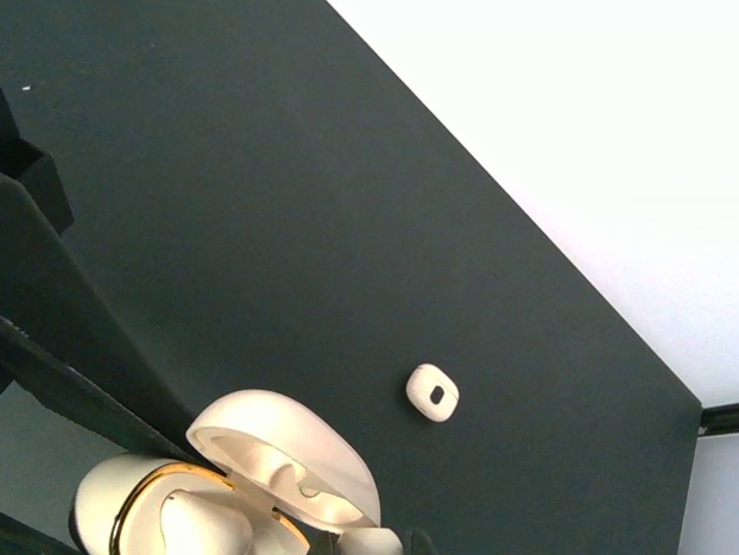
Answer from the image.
1. Set the gripper width for the hinged lid: how wide is it? Answer in centimetres.
2.0 centimetres
2. Checking: how far is the charging case at pixel (296,471) from the hinged lid at pixel (254,433)? Answer in centimetres.
1.6 centimetres
3. Distance of the charging case from the lens? Answer in centimetres.
10.7 centimetres
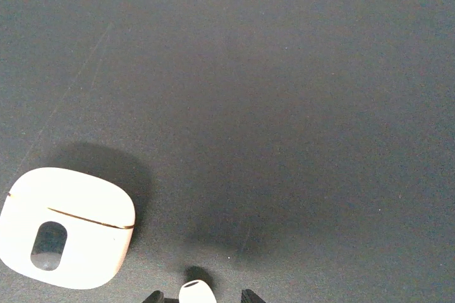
4. Set the gripper width for the charging case at pixel (66,224): how wide is it? Answer in centimetres.
5.3 centimetres
5. Distance of the charging case at pixel (66,224) from the lens? Answer in centimetres.
10.7 centimetres
